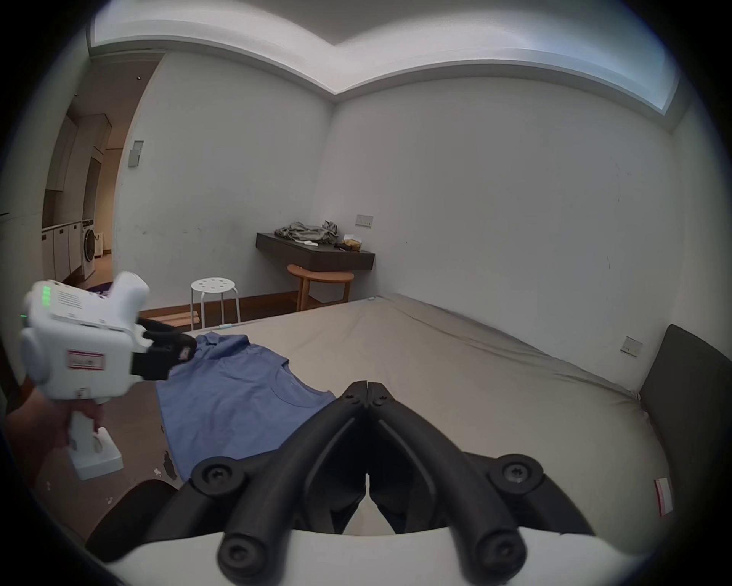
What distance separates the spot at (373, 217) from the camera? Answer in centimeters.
172 cm.
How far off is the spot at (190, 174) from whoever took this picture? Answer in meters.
1.18 m.
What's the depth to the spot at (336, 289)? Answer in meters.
2.02 m.
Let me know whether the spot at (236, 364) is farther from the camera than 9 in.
Yes.
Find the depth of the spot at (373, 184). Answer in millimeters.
1677 mm.
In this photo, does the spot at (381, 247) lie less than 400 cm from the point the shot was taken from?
Yes.
